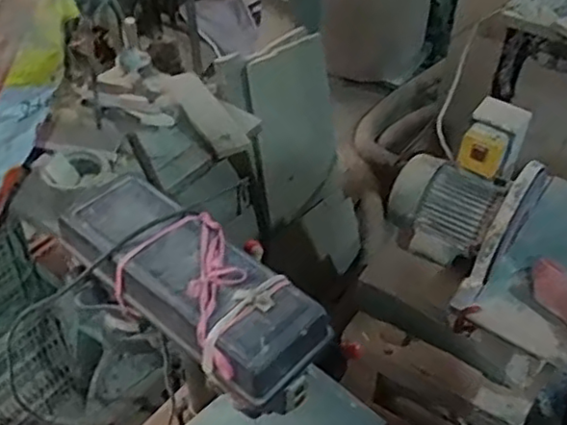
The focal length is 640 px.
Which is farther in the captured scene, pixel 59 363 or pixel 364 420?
pixel 59 363

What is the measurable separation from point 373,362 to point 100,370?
71.3cm

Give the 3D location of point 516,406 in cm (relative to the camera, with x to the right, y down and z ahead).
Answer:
(49.7, 41.3, 130.8)

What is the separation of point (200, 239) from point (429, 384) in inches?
30.06

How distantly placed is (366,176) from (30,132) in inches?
53.47

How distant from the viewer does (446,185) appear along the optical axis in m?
1.32

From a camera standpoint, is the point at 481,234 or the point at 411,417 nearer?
the point at 481,234

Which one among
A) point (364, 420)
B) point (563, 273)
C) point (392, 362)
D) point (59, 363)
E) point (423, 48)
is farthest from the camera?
point (423, 48)

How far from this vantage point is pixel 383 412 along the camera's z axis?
1.59m

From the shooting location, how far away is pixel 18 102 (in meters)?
1.06

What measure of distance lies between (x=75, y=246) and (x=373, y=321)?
786 mm

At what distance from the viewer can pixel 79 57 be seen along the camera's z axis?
1.22 metres

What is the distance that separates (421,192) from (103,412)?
3.314 feet

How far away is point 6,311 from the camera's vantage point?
148.4 cm

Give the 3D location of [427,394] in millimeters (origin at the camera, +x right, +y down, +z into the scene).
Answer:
(325, 411, 1399)

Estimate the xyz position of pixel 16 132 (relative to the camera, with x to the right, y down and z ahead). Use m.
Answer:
(-0.432, -0.129, 1.095)

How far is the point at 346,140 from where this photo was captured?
7.886ft

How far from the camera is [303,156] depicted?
1739 millimetres

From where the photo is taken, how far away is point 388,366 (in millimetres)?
1436

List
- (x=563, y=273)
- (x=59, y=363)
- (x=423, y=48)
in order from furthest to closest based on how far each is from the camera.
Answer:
1. (x=423, y=48)
2. (x=59, y=363)
3. (x=563, y=273)

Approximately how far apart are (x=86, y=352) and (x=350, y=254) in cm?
78.4

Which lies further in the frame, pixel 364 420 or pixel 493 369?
pixel 493 369

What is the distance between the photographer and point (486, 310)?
1.16 metres
